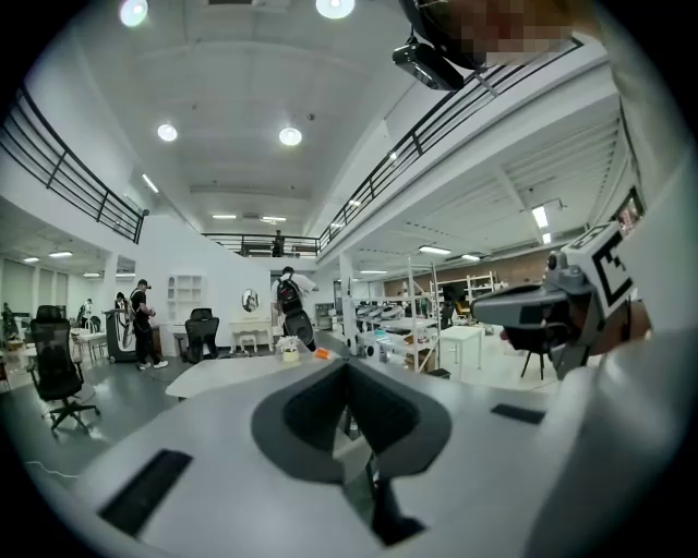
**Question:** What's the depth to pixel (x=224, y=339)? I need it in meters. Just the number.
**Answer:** 3.32

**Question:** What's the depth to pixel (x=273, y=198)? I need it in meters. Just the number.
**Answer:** 6.61

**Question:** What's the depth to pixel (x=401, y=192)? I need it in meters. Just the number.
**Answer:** 2.10

